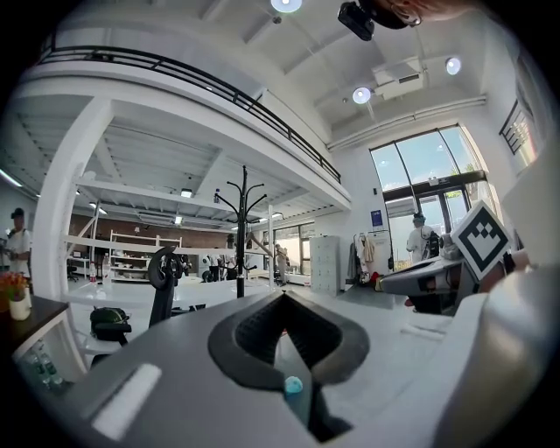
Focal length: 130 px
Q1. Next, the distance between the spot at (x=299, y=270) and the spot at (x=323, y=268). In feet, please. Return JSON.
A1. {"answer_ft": 4.7}

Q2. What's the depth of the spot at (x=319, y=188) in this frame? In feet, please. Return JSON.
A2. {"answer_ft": 8.1}

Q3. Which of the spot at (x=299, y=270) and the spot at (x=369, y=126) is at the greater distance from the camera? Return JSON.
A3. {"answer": "spot at (x=299, y=270)"}

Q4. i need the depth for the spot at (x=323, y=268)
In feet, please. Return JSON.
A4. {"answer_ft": 12.5}

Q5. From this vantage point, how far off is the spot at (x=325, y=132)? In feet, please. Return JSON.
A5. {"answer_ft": 12.4}

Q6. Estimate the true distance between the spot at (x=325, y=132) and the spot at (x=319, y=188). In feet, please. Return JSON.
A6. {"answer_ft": 9.2}

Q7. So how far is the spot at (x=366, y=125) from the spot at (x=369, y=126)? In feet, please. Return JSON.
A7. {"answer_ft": 1.0}

